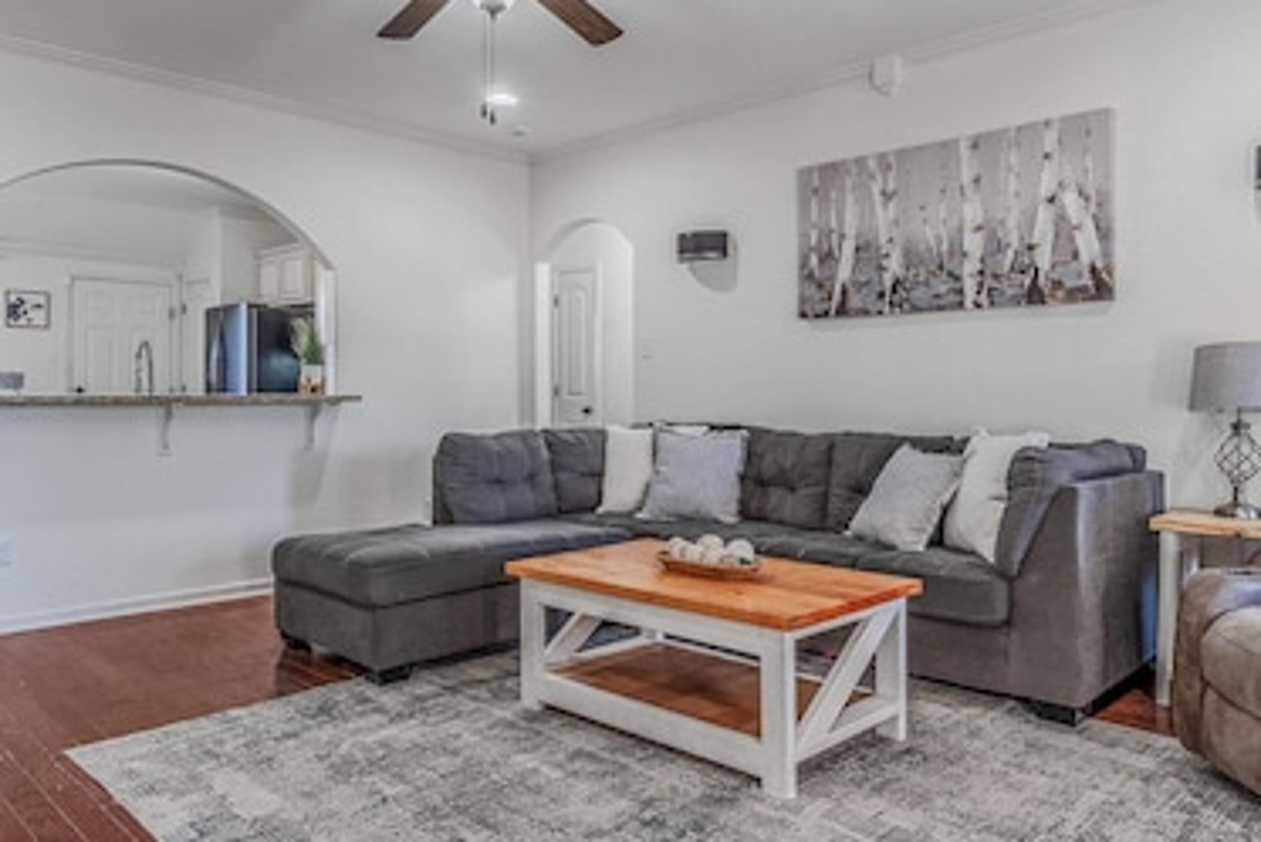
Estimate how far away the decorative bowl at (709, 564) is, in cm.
312.7
